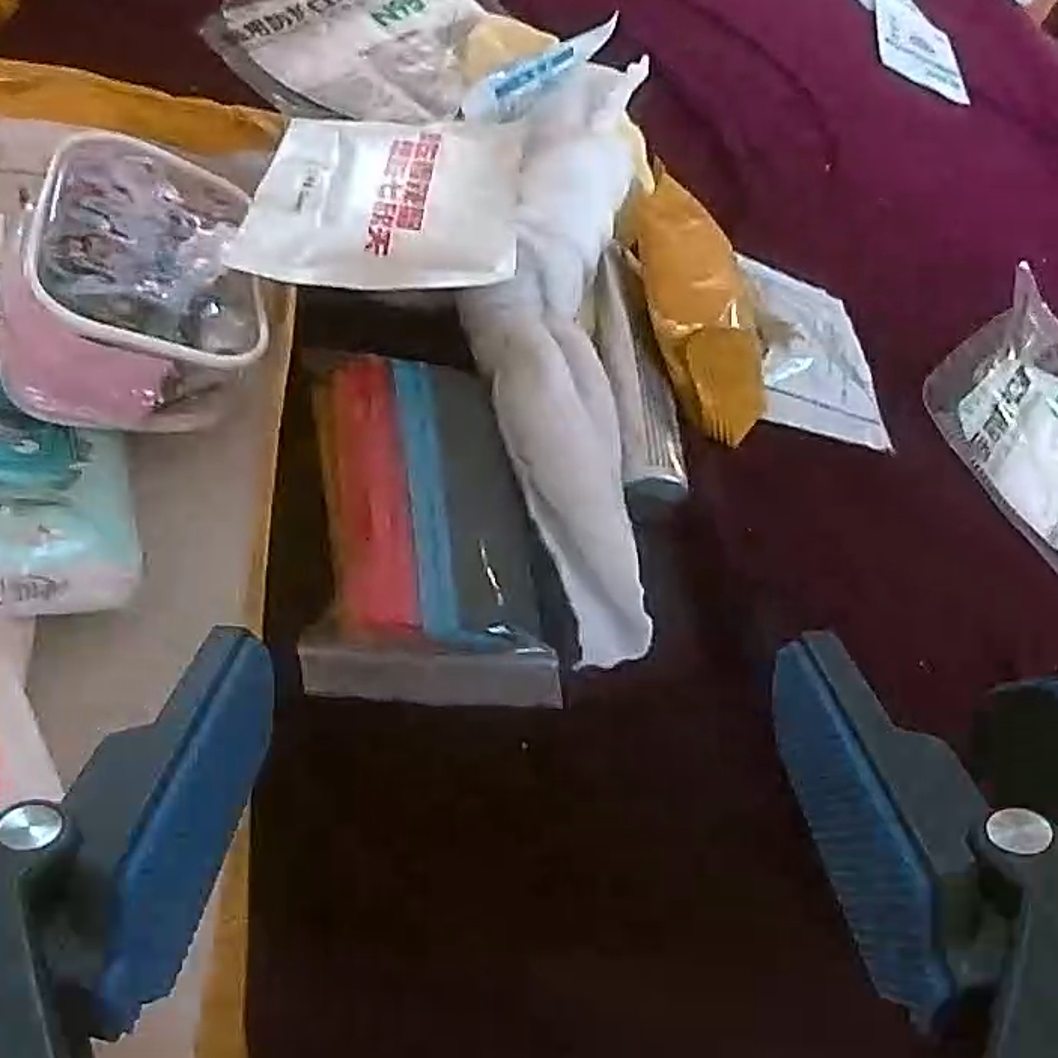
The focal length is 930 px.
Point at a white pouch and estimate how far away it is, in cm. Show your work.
Location: (376, 203)
Edge pixels: (250, 203), (513, 209)
Apparent size = √((513 - 250)² + (209 - 203)²) = 263 px
Actual size ≈ 7.7 cm
Depth = focal length × actual size / apparent size = 930 × 7.7 / 263 = 27.2 cm
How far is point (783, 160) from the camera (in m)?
0.430
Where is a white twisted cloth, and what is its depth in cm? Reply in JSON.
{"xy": [562, 352], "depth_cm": 26.5}
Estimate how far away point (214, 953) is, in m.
0.144
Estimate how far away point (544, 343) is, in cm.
26.4
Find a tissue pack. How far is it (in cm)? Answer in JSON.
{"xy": [20, 506], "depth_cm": 18.4}
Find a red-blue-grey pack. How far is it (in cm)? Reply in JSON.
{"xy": [426, 550], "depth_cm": 23.1}
